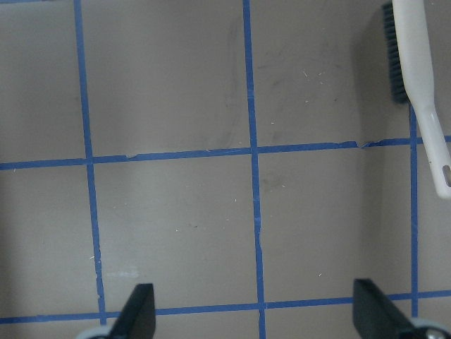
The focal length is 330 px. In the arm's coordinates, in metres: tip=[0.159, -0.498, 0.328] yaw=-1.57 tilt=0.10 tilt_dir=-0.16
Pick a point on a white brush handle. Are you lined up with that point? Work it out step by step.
White brush handle: at (409, 13)
Going straight down, the gripper lands at: (233, 207)
Error right in the image ≈ 0.228 m
Error up in the image ≈ 0.253 m
Image right, in the arm's axes = (cos(yaw), sin(yaw)) = (cos(-1.57), sin(-1.57)) = (0.001, -1.000)
Image up, in the arm's axes = (-sin(yaw), cos(yaw)) = (1.000, 0.001)
Move = error right · image right + error up · image up = 0.228 · (0.001, -1.000) + 0.253 · (1.000, 0.001) = (0.253, -0.228) m
New position = tip + move = (0.159, -0.498) + (0.253, -0.228) = (0.412, -0.726) m
Length of the move = √(0.253² + (-0.228)²) = 0.341 m
Lined up (within 0.02 m)? 0.341 ≥ 0.02, so no
